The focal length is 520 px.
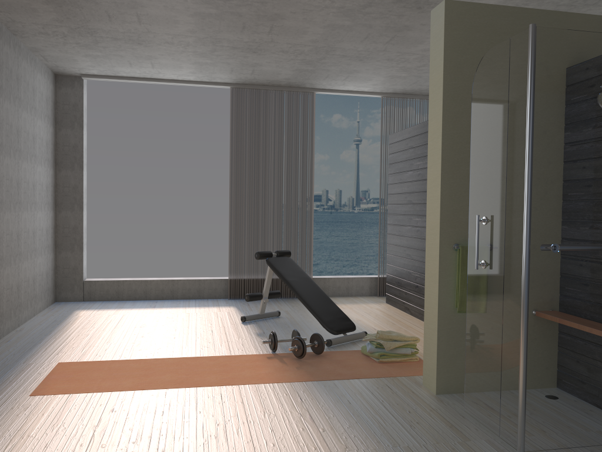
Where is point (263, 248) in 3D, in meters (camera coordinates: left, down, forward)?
(0.50, 0.30, 6.81)

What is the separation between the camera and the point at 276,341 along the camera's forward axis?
13.9 ft

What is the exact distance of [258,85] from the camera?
6690 mm

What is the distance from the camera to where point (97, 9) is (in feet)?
13.8

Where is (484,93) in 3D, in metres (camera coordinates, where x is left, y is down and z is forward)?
(-1.01, -0.73, 2.87)

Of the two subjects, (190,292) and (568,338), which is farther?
(190,292)

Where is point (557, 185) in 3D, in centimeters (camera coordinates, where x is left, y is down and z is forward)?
(-124, -19, 252)

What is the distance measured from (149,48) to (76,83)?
168 cm

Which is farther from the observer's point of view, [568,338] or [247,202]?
[247,202]

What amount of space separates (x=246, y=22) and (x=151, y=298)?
12.2 feet

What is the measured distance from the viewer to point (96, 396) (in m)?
3.24

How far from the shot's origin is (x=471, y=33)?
3.32m

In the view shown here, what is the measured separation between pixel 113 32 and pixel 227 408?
11.5 ft

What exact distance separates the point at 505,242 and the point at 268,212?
445cm

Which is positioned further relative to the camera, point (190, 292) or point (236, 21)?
point (190, 292)

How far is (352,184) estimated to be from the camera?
36.6 meters

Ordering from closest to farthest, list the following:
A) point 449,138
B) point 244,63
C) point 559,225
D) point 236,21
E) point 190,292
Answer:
point 559,225, point 449,138, point 236,21, point 244,63, point 190,292

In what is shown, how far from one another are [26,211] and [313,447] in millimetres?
4101

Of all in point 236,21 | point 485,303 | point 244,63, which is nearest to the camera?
point 485,303

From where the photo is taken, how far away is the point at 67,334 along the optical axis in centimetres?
480

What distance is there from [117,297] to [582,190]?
18.2 feet

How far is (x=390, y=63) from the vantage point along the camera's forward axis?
561cm

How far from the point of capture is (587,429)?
8.55 feet
